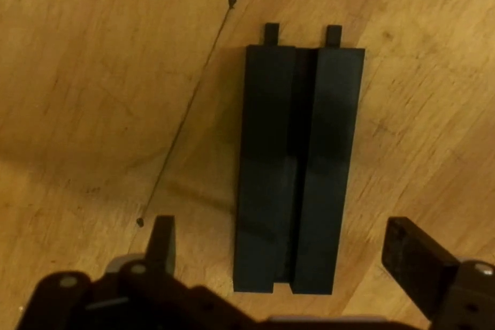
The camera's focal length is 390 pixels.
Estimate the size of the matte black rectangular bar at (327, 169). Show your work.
Actual size ~ 15.3 cm
Edge pixels: (313, 293), (341, 49)
Apparent size = sqrt((341 - 313)**2 + (293 - 49)**2) = 246 px
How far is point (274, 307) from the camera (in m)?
0.27
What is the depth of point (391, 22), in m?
0.22
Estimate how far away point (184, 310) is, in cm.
8.9
